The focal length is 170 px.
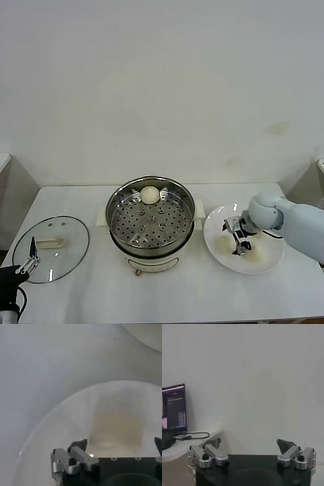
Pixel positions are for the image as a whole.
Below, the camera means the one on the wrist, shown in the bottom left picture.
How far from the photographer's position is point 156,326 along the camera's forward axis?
0.240 meters

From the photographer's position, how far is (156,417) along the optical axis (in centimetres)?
24.6

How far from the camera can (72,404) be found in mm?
233

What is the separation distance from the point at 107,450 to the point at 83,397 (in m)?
0.087

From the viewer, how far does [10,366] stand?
256 millimetres

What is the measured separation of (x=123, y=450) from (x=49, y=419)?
0.117 metres

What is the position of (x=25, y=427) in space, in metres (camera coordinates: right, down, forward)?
(-0.075, 0.031, 0.256)

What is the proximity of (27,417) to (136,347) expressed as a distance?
19.6cm

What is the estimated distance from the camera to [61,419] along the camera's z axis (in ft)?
0.777

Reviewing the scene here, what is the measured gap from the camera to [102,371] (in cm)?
25.9

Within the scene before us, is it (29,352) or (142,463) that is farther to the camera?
(29,352)

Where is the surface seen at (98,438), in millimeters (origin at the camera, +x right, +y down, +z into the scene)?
(27, 49, 248)

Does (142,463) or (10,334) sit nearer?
(142,463)

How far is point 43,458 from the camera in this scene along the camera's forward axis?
24.1 cm

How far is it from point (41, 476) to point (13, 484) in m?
0.033

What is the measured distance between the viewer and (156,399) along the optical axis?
0.777ft
